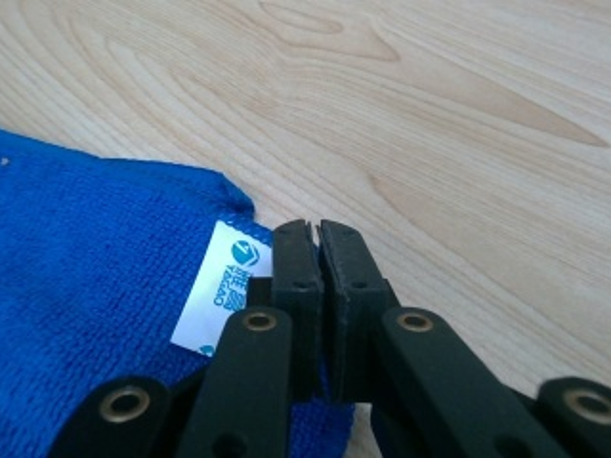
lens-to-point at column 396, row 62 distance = 15.1 cm
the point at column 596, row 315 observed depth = 11.2 cm
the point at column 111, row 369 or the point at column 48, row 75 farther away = the point at column 48, row 75
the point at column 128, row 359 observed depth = 8.5 cm
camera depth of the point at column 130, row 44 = 15.6 cm
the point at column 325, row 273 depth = 8.7 cm
